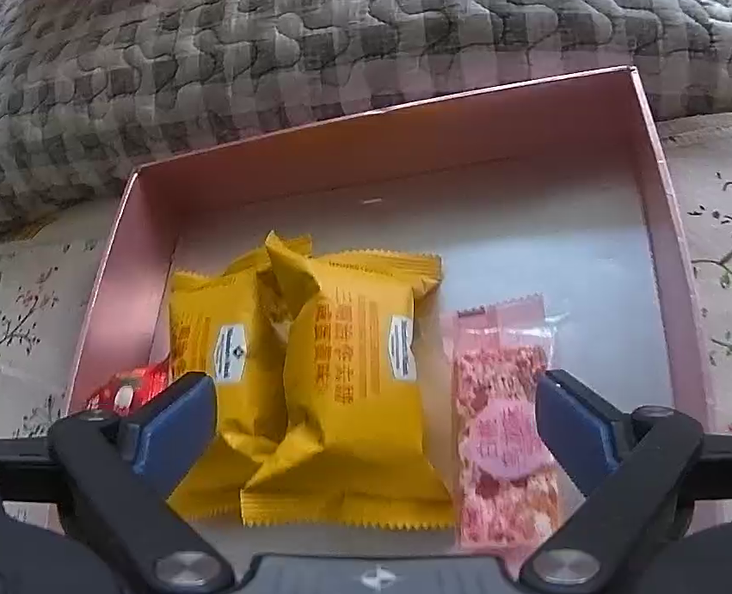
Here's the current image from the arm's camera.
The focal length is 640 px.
Input: Please tell me the depth of the pink bar at [502, 423] as seen from the camera.
A. 0.21 metres B. 0.30 metres C. 0.43 metres D. 0.15 metres
Output: A
Input: Along the viewing direction, how far away is the spot at [20, 55]?
A. 0.23 metres B. 0.37 metres
Output: B
Input: How far is the spot at [641, 303] from me, looking through this camera?
A. 0.51 metres B. 0.24 metres
Output: B
Input: Taking 0.16 metres as the threshold, is the spot at [249, 9] beyond it from the camera?
A. No B. Yes
Output: B
Input: Taking 0.1 metres as the threshold, is the spot at [522, 333] beyond it from the camera?
A. No B. Yes
Output: B
